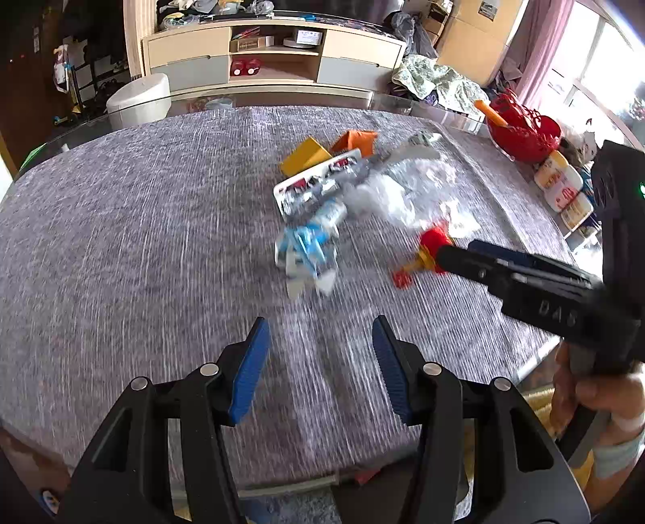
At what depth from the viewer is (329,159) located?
20.5 centimetres

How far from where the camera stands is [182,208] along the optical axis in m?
0.182

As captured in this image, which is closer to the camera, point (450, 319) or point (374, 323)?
point (374, 323)

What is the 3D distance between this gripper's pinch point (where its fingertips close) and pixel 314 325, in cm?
2.4

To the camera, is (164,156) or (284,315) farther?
(164,156)

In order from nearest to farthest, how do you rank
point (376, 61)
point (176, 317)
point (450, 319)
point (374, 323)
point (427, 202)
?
point (374, 323) → point (176, 317) → point (450, 319) → point (427, 202) → point (376, 61)

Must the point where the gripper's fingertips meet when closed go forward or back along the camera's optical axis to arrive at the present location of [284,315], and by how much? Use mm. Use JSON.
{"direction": "forward", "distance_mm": 22}

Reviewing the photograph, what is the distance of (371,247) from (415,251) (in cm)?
4.0

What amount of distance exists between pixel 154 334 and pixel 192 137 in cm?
22.3

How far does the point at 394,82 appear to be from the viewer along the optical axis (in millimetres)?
1170

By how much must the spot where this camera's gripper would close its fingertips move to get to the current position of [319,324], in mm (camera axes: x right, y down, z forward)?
(-2, 7, 23)

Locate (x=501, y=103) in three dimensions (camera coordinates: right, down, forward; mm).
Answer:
(424, -372, 387)

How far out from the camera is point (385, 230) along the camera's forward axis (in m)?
0.208

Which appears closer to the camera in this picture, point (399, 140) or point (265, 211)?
point (265, 211)

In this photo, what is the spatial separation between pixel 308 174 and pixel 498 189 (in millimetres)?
307

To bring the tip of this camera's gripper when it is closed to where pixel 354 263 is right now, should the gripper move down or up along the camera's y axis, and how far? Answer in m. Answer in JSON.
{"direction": "up", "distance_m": 0.032}

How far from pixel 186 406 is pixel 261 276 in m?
0.113

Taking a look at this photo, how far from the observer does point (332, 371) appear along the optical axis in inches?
5.47

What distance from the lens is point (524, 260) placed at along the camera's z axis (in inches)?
5.72

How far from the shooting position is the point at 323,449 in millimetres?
112

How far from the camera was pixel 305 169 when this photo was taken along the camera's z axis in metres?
0.200

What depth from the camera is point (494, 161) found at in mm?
361

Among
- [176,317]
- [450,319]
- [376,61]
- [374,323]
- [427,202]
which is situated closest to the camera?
[374,323]

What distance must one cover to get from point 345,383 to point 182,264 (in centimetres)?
13.6

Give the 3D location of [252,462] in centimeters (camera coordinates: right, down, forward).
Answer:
(-4.0, 11.5, 10.0)

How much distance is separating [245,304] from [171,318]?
0.052 meters

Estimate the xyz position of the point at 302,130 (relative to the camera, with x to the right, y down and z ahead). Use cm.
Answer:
(-2.5, -15.5, 27.1)
